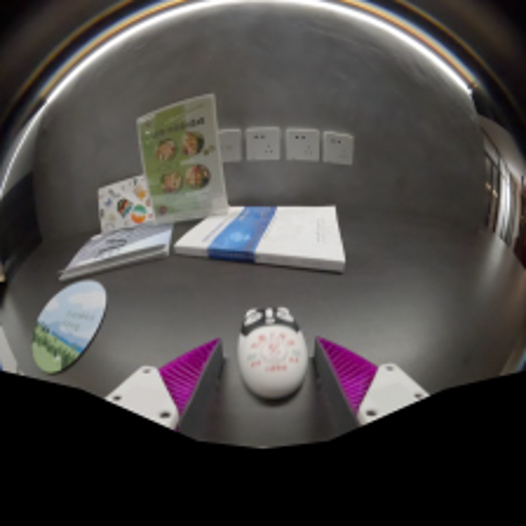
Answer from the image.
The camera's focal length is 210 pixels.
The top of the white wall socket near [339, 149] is 23 cm above the table.
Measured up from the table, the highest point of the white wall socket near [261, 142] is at 23 cm.
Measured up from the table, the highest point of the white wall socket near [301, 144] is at 23 cm.
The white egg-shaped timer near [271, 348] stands 4 cm high.
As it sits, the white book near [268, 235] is 3 cm tall.
